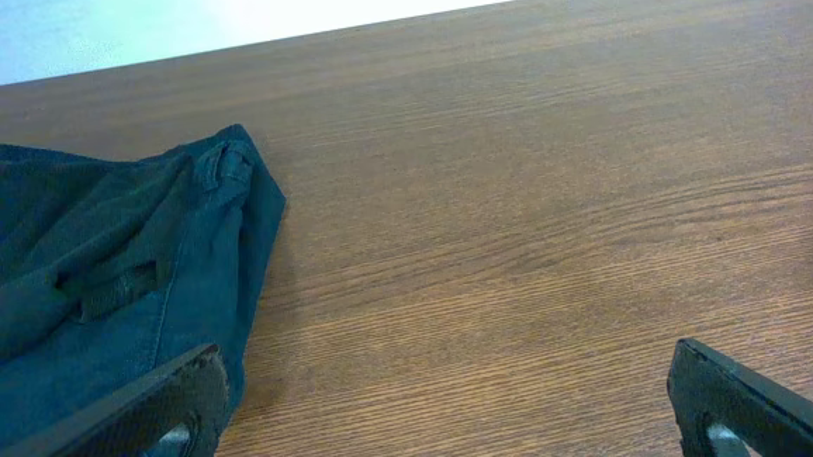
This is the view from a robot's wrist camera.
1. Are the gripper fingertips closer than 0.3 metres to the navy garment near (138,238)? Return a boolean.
true
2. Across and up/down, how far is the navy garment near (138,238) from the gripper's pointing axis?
0.174 metres left, 0.056 metres down
